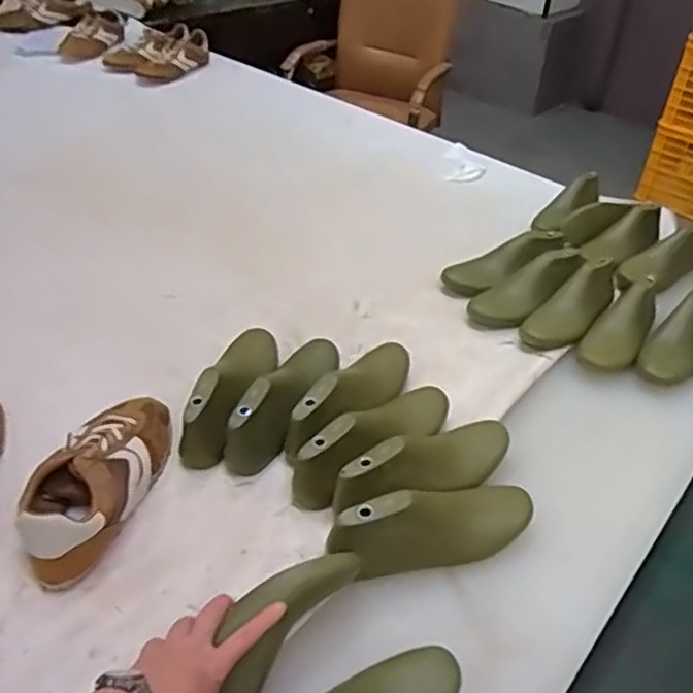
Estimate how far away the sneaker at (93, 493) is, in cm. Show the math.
Opposite edges: (159, 400), (32, 575)
Physical span parallel to the image plane ≈ 23.4 cm
Apparent span = sqrt((159 - 32)^2 + (575 - 400)^2) = 216 px
Focal length ≈ 670 px
Distance = focal length * physical span / apparent span = 670 * 23.4 / 216 = 72.6 cm
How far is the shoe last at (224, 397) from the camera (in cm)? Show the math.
Opposite edges: (265, 330), (183, 466)
Physical span parallel to the image plane ≈ 20.1 cm
Apparent span = sqrt((265 - 183)^2 + (466 - 330)^2) = 159 px
Distance = focal length * physical span / apparent span = 670 * 20.1 / 159 = 84.7 cm
